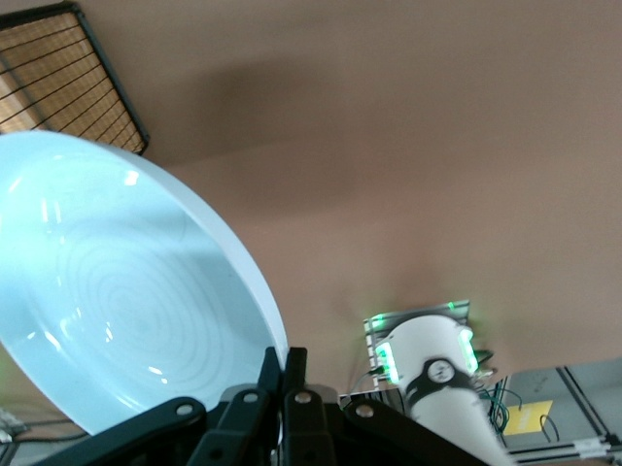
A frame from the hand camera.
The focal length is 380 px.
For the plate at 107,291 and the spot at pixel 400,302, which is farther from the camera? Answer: the spot at pixel 400,302
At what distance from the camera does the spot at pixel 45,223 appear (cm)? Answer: 16.6 cm
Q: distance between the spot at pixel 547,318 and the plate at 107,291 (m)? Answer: 0.806 m
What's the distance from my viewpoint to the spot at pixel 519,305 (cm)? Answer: 70.9 cm
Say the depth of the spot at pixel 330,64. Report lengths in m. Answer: 0.425 m
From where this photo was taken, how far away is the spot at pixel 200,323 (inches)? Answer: 6.9 in
